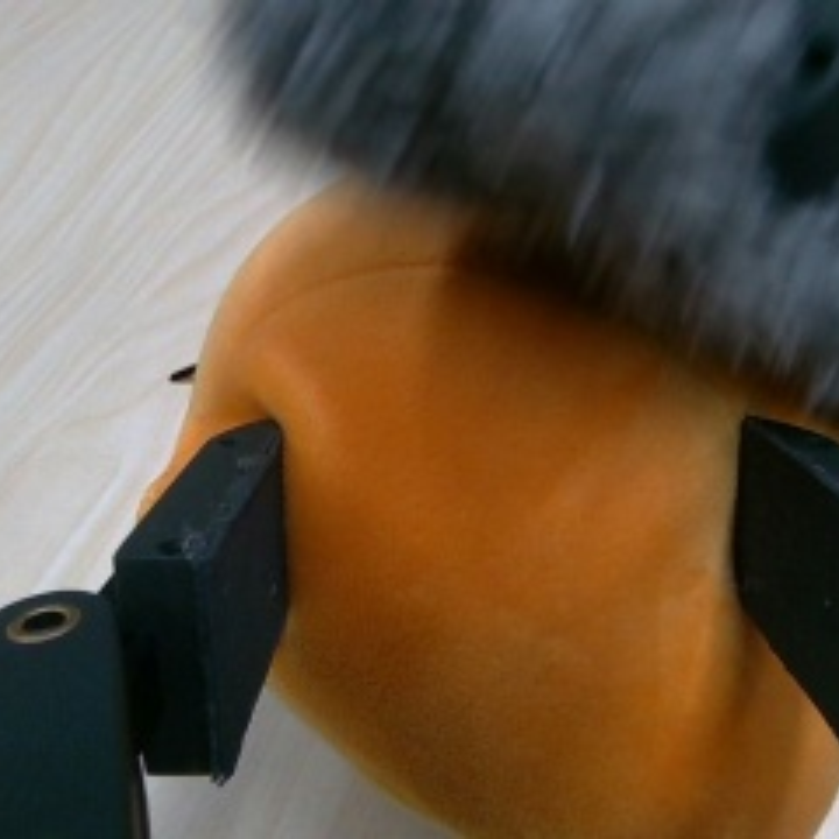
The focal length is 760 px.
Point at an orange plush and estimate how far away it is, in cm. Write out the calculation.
Location: (526, 662)
Edges: (392, 789), (647, 339)
Size in the image = √((647 − 392)² + (789 − 339)²) = 517 px
Real size ≈ 6.5 cm
Distance from the camera = focal length × real size / size in the image = 760 × 6.5 / 517 = 9.6 cm
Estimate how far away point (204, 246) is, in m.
0.27
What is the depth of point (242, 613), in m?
0.08
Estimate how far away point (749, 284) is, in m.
0.08
